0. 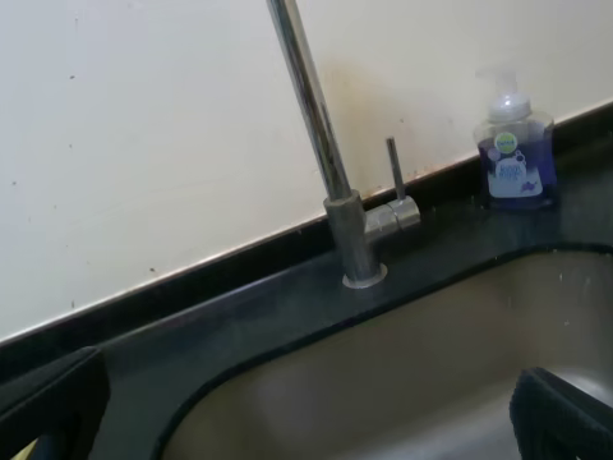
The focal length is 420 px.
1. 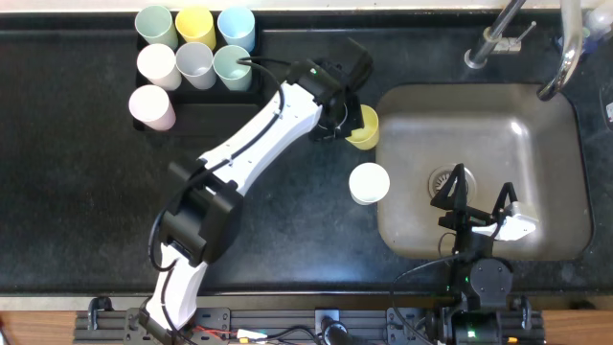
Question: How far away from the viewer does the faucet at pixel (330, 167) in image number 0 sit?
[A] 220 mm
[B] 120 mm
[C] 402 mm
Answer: C

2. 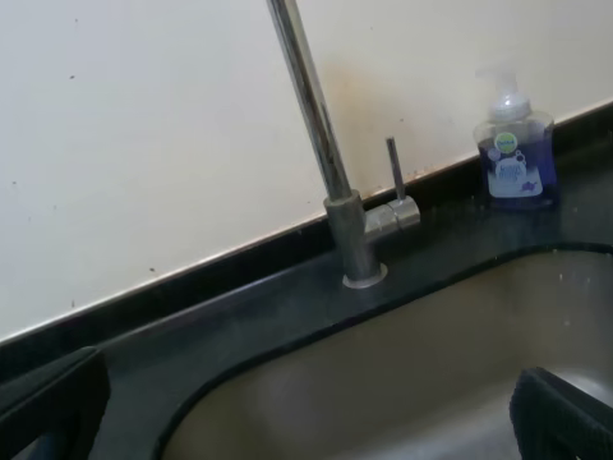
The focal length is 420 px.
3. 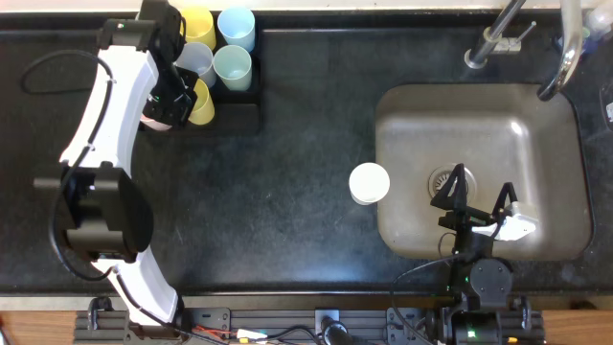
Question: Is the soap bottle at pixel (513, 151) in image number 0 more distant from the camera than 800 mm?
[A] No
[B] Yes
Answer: A

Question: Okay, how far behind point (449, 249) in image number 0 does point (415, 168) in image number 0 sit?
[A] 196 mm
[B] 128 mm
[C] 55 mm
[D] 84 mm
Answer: D

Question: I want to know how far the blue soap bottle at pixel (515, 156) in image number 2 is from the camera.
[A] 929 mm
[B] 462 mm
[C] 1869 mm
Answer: B

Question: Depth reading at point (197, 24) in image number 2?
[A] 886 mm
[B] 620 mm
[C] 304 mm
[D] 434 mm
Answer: D

